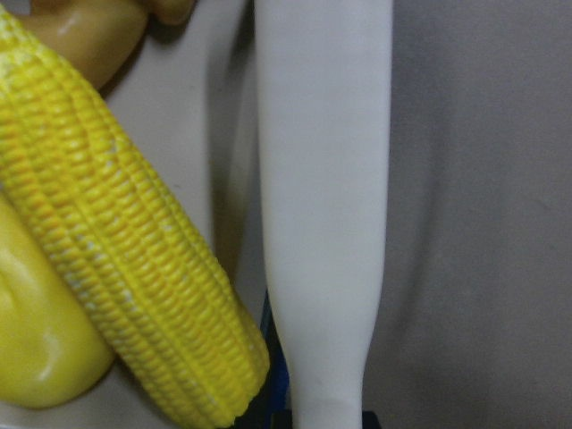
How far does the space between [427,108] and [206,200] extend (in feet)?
0.377

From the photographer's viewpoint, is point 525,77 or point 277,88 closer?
point 277,88

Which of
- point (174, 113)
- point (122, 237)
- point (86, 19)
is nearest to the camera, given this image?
point (122, 237)

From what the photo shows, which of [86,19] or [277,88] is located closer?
[277,88]

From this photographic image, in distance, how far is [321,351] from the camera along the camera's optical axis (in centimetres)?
11.9

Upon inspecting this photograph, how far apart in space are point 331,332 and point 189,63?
0.142 m

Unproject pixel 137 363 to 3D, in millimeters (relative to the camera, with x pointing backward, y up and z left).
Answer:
(-164, -60, 60)

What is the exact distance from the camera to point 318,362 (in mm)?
120

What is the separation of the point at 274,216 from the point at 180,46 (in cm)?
12.1

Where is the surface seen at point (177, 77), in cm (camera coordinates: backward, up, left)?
(-19.6, 6.5, 5.2)

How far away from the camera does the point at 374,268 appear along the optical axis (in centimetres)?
11.7

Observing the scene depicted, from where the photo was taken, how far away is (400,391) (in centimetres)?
21.9

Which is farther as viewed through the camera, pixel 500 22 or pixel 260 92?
pixel 500 22

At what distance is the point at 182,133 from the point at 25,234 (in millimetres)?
81

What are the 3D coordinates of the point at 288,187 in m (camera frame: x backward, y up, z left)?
(-0.112, 0.007, 0.000)

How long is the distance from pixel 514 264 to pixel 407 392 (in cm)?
8.6

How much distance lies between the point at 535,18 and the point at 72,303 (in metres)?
0.234

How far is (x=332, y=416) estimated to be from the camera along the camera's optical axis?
0.122 metres

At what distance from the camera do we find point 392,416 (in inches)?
8.68

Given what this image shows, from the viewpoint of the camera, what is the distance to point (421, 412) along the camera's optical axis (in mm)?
220

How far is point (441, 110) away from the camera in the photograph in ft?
0.637

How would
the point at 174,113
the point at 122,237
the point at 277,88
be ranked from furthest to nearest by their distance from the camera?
the point at 174,113, the point at 122,237, the point at 277,88

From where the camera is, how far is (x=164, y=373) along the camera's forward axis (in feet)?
0.541
